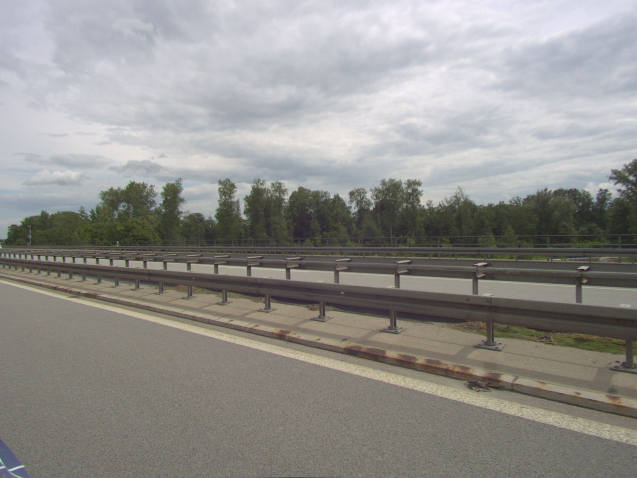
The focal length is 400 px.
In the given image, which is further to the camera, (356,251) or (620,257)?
(356,251)

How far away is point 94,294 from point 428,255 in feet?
49.7

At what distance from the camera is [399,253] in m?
21.3

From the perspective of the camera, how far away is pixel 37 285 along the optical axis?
1391cm

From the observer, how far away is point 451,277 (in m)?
6.88

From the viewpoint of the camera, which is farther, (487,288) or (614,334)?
(487,288)

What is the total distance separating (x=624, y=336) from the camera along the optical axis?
3.87 meters

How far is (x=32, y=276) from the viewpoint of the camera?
16.9 m

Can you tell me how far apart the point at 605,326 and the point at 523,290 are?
18.4 feet

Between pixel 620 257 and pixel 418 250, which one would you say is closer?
pixel 620 257

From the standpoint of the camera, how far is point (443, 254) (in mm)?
19860

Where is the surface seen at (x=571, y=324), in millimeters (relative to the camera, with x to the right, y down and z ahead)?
(2563, 840, 4166)

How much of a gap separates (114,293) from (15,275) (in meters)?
10.8

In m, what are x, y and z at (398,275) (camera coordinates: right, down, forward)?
(1.48, 0.65, 7.49)

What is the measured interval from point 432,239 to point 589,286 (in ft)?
53.4

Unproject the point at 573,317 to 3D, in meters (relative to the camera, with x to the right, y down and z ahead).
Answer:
(2.58, 0.78, 4.17)

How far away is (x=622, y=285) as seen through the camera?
5.43 meters

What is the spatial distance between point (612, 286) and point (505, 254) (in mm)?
13378

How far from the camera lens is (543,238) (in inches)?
721

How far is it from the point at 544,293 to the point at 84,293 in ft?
38.9

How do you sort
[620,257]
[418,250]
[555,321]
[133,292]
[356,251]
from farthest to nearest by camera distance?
[356,251]
[418,250]
[620,257]
[133,292]
[555,321]

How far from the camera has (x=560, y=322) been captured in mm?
4210

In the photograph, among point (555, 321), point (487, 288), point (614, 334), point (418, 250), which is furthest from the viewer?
point (418, 250)
